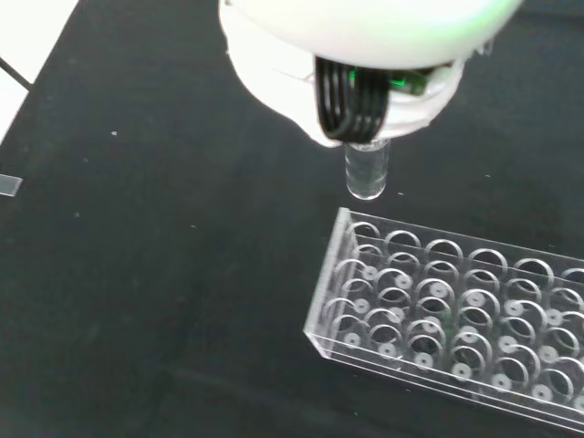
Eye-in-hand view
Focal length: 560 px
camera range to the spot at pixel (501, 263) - 33.7 centimetres
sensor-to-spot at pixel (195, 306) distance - 40.8 centimetres
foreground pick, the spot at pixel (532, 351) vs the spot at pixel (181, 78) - The spot at pixel (532, 351)
